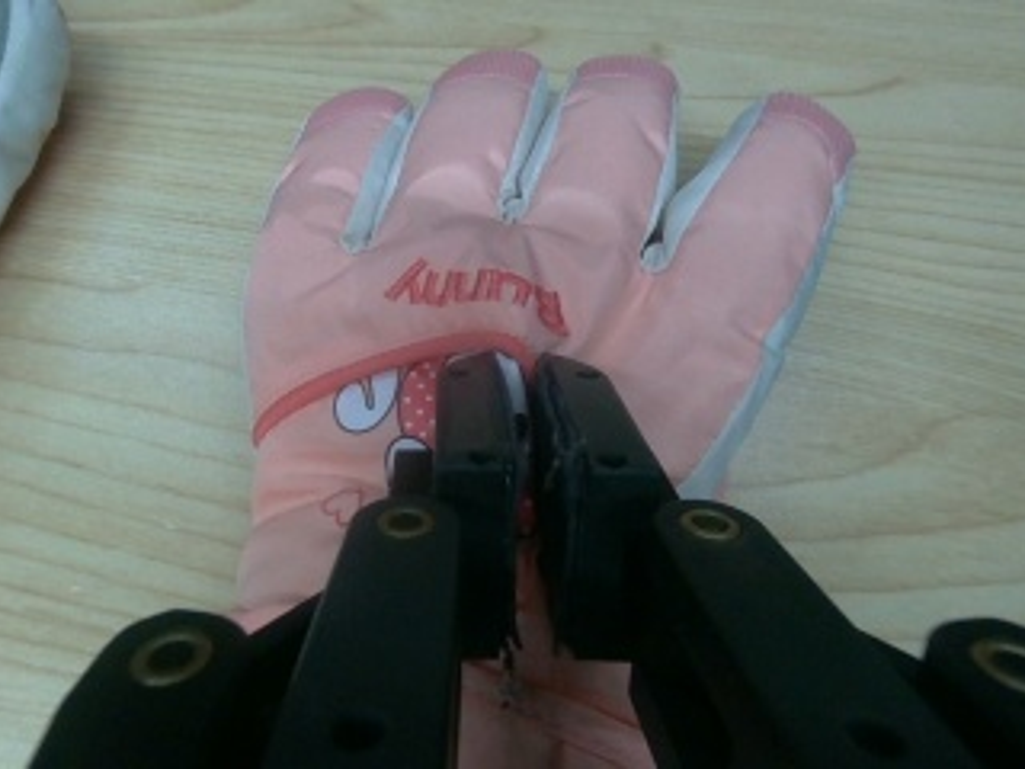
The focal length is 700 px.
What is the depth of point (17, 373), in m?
0.157
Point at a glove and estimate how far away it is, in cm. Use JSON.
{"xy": [485, 225], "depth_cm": 12.6}
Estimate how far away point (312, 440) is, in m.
0.112
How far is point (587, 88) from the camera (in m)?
0.152
